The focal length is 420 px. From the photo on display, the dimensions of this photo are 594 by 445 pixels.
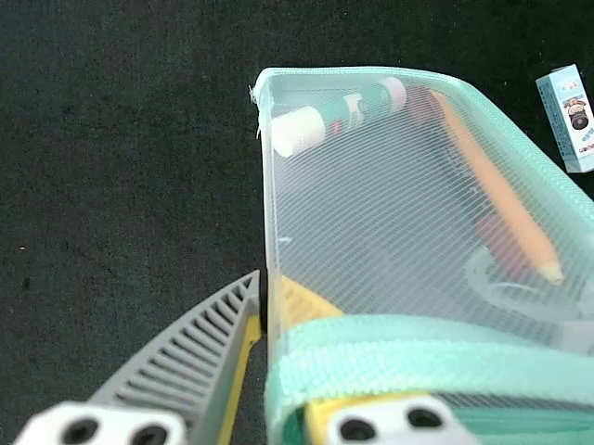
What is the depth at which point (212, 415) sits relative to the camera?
0.082 metres

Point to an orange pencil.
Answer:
(491, 186)

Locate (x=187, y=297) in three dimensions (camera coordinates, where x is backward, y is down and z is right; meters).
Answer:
(-0.283, 0.054, -0.067)

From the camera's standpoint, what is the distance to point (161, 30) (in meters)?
0.268

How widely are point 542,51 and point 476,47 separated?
39 mm

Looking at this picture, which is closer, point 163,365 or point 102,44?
point 163,365

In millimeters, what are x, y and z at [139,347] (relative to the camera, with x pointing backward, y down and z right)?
(-289, 89, -101)

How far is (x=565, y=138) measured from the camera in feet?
0.809

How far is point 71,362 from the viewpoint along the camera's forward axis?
0.294 m

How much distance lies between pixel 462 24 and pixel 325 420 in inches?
10.07

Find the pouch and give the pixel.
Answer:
(390, 212)

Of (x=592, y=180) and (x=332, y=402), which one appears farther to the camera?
(x=592, y=180)

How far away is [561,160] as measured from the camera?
257 mm

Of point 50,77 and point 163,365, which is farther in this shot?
point 50,77

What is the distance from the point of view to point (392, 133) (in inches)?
9.69

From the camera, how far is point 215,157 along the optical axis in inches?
10.76

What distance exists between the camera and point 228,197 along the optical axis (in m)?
0.275

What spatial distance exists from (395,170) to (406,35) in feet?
0.294

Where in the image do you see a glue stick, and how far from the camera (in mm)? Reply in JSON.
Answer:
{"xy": [333, 116], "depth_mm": 249}

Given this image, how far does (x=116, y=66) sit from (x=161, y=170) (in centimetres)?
7.2
